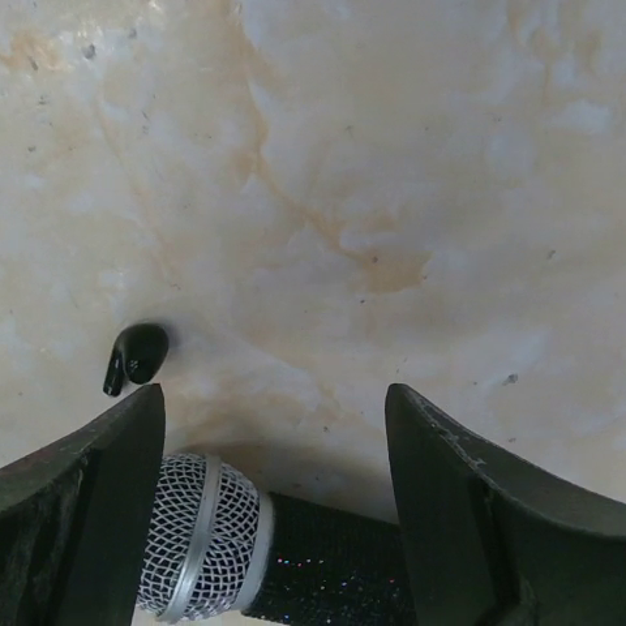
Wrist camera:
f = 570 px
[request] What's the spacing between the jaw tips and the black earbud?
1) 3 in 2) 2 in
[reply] 2) 2 in
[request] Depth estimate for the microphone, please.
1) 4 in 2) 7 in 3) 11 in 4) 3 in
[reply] 2) 7 in
